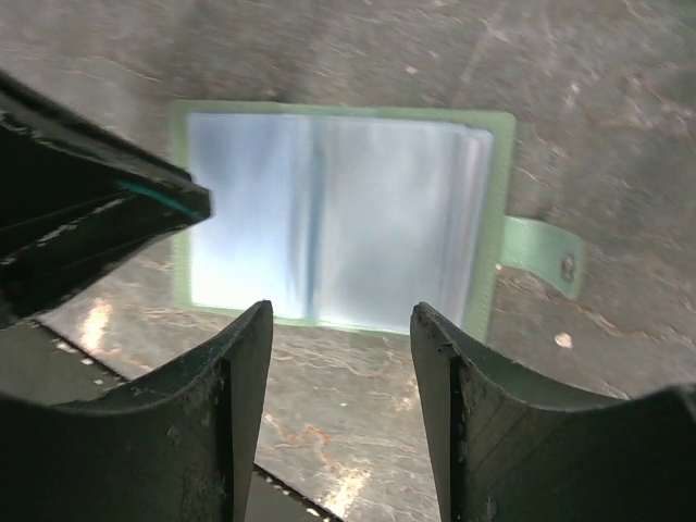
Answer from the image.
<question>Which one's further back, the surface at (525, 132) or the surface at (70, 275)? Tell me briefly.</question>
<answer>Probably the surface at (525, 132).</answer>
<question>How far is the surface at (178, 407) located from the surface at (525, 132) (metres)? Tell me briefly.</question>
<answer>Close to 0.168 m.</answer>
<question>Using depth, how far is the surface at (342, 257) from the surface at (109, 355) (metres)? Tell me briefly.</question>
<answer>roughly 0.157 m</answer>
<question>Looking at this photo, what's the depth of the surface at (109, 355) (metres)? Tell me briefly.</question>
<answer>0.249 m, roughly.</answer>
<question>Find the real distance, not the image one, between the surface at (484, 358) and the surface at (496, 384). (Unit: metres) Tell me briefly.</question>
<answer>Around 0.016 m.</answer>
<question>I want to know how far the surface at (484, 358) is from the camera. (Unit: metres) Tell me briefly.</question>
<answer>Looks like 0.094 m.</answer>
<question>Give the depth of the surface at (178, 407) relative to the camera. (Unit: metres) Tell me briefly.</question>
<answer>0.067 m or so.</answer>
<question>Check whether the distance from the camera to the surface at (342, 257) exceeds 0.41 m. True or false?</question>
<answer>false</answer>
